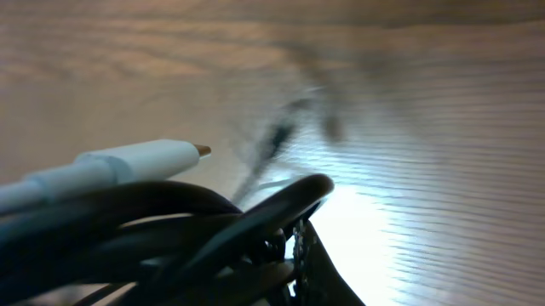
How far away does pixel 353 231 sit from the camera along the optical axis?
0.199m

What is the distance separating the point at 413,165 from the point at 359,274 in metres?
0.094

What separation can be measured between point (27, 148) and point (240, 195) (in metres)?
0.308

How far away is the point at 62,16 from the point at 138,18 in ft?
0.309

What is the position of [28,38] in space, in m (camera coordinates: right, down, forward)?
(-0.249, -0.117, 0.282)

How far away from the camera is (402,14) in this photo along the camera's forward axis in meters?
0.149

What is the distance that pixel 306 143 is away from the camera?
19.3 cm

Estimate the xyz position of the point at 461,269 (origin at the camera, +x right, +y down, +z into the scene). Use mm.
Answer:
(123, 75, 176)

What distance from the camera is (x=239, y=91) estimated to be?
0.202 m

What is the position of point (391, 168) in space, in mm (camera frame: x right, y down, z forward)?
(77, 11, 175)

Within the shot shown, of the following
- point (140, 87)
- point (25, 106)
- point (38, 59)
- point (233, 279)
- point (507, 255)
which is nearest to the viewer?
point (233, 279)

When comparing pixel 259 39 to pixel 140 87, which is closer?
pixel 259 39

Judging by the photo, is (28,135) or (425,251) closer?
(425,251)

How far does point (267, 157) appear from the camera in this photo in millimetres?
210

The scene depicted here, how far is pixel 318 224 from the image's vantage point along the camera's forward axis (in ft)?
0.686

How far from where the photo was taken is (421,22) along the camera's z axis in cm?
14.6

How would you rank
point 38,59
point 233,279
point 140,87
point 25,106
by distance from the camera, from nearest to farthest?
point 233,279, point 140,87, point 38,59, point 25,106

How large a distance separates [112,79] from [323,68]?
0.193m

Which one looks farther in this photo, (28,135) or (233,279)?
(28,135)

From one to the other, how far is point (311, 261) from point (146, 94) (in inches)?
8.72

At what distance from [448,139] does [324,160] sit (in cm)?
7.5

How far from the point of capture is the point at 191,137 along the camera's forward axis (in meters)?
0.233

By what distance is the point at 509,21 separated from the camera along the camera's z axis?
0.132m
